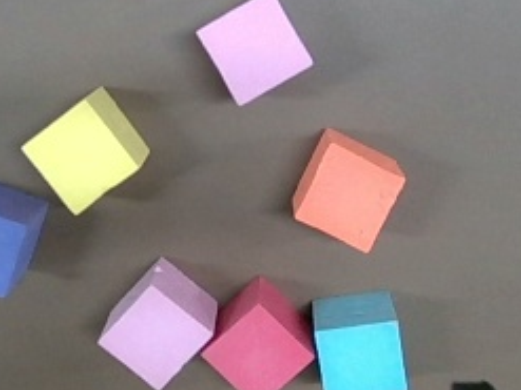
Q1. What 3D move in camera directions (left/right, up/down, forward/back) takes the small yellow foam cube at (x=89, y=148) to the position of the orange block at (x=349, y=190)? Answer in centimeters.
A1. right 18.1; down 3.0; forward 0.3

Q2. The small yellow foam cube at (x=89, y=148) stays where it is. Does the purple block at (x=254, y=43) need to be moved left or right to reach it?
A2. left

Q3. Where is the purple block at (x=254, y=43) vertically in the frame compared to the small yellow foam cube at (x=89, y=148), up or down?
A3. up

Q4. Does the width of the purple block at (x=254, y=43) fall short of 8 cm?
A4. yes

